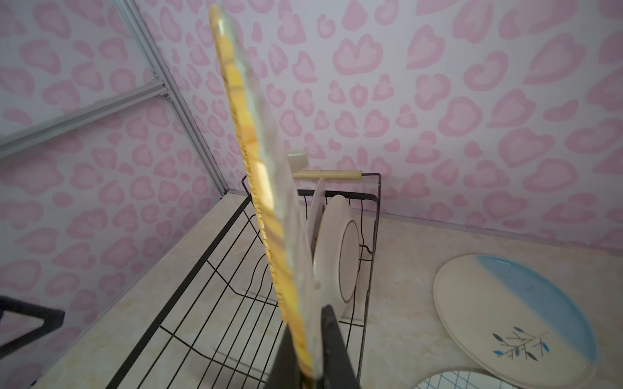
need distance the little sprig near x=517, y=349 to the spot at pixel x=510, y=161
Approximately 307 mm
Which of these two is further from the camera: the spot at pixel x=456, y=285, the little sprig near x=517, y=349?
The spot at pixel x=456, y=285
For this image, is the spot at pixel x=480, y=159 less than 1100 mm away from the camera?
Yes
